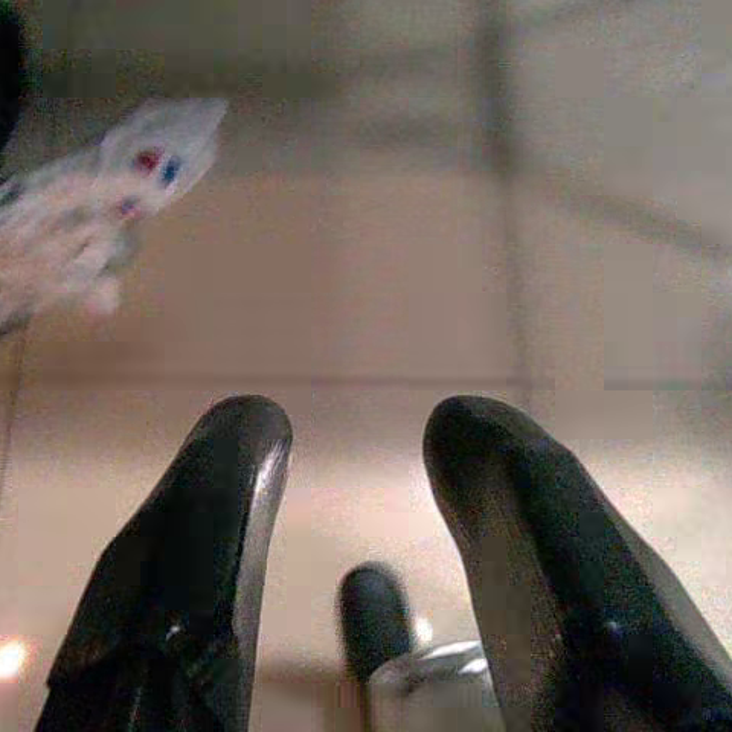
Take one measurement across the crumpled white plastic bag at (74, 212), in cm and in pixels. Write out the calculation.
True size ≈ 14.7 cm
Endpoints: (47, 164), (120, 291)
Size in the image = √((120 - 47)² + (291 - 164)²) = 146 px
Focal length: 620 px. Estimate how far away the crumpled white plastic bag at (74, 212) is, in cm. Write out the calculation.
Distance = focal length · true size / size in the image = 620 · 14.7 / 146 = 62.4 cm
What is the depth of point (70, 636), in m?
0.062
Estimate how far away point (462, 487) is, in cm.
8.9
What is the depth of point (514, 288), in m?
0.729
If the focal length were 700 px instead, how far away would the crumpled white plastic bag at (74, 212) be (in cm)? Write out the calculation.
Distance = focal length · true size / size in the image = 700 · 14.7 / 146 = 70.5 cm
